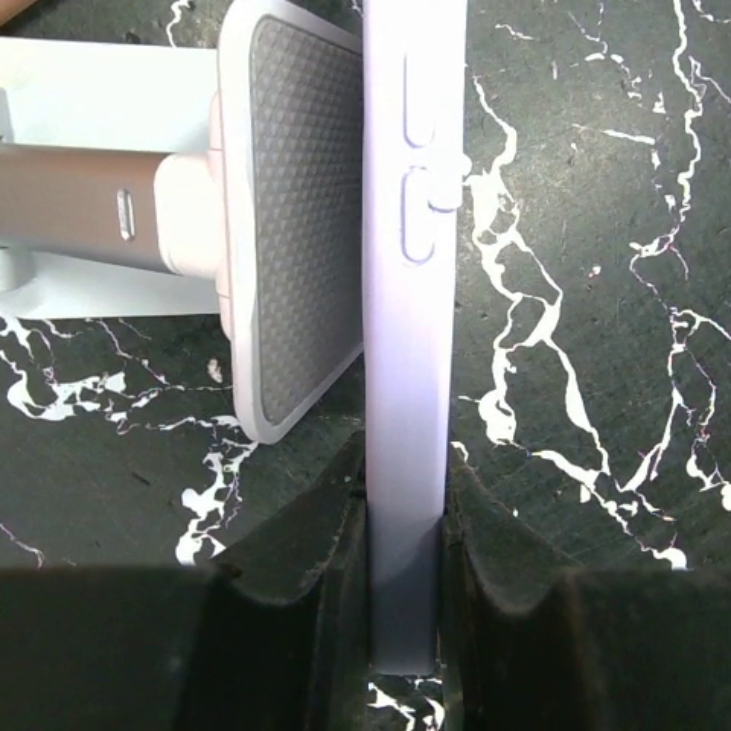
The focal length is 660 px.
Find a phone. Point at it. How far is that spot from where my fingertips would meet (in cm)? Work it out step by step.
Where the fingertips would meet: at (403, 450), depth: about 14.9 cm
Phone: at (414, 29), depth: about 7.5 cm
Ahead = object depth - fingertip depth = 7.5 - 14.9 = -7.4 cm
Right of the fingertips: about 0.2 cm
Down from the fingertips: about -5.7 cm
Straight-line distance = sqrt(ahead^2 + right^2 + down^2) = sqrt((-7.4)^2 + 0.2^2 + (-5.7)^2) = 9.3 cm
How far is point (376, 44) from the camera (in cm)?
7.5
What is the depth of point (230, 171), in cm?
9.2
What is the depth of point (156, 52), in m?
0.158
